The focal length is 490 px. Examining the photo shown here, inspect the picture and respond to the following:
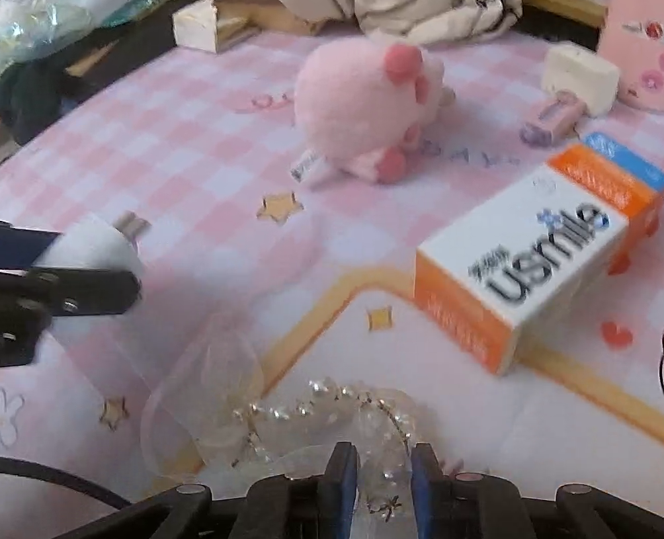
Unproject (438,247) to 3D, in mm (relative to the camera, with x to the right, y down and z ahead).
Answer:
(43, -10, 199)

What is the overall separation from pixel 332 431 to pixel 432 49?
0.37 metres

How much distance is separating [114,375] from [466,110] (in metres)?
0.29

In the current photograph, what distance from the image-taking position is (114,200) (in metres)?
0.32

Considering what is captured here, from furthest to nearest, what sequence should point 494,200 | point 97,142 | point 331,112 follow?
point 97,142 > point 331,112 > point 494,200

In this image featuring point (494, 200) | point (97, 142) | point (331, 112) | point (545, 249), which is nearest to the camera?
point (545, 249)

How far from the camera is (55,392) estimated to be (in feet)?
0.73

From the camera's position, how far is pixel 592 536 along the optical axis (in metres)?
0.06

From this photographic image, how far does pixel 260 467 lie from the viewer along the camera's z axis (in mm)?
171

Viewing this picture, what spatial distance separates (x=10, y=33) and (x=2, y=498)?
0.45m

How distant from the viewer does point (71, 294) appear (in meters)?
0.16

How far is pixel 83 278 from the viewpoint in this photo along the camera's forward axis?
6.45 inches

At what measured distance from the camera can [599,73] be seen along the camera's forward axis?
30.5 centimetres

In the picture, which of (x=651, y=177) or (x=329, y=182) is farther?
(x=329, y=182)

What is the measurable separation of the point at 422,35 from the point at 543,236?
0.29m

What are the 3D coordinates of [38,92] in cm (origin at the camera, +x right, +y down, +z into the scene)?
(-34.6, -21.8, 48.3)

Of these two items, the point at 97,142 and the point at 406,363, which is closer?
the point at 406,363

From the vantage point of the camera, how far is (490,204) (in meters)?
0.21

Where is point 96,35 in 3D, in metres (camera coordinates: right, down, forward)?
(-0.281, -0.286, 0.495)

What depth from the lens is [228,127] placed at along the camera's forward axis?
35.6 cm

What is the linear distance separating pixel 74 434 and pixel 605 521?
0.730ft

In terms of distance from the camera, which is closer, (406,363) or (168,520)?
(168,520)

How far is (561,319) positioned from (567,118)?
6.60 inches
